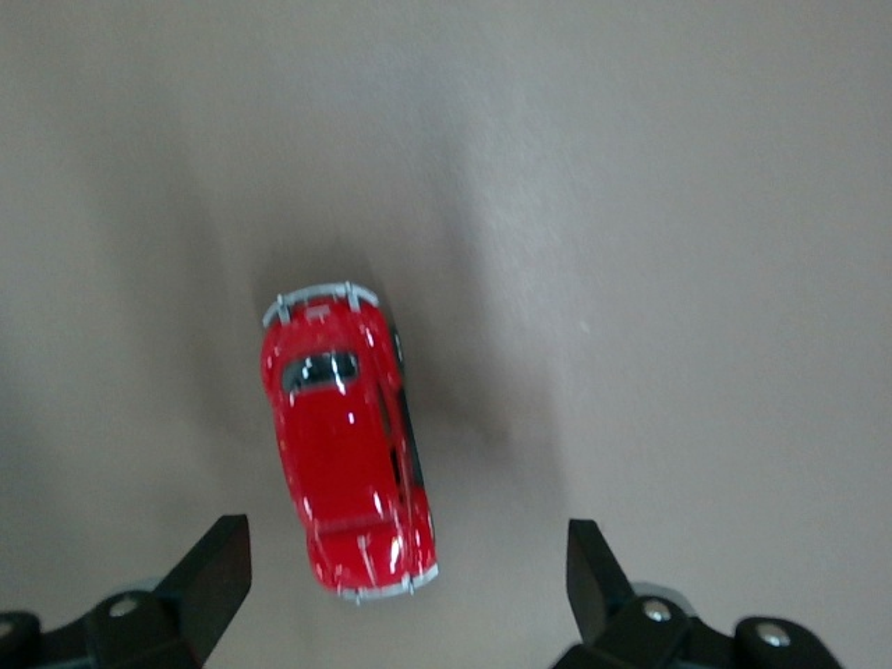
Looking at the image, does the car at pixel column 332, row 351 sit to the right of the end effector?
1: No
2: Yes
-> 1
From the gripper's perspective, how far above or below its aim is the car at pixel column 332, row 351?
1: 54 millimeters down
2: 54 millimeters up
-> 2
From the tips of the fingers, how far forward along the approach axis is the car at pixel column 332, row 351, in mm?
-> 9 millimeters
